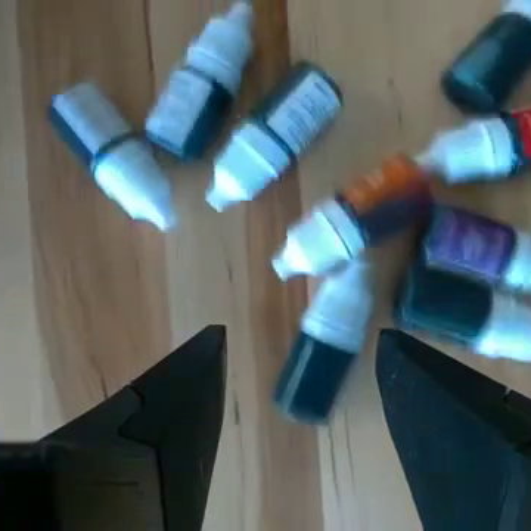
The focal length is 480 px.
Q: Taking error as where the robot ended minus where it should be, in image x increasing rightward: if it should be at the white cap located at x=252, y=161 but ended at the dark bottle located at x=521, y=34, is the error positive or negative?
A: positive
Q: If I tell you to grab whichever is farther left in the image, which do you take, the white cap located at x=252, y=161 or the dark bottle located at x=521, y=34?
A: the white cap
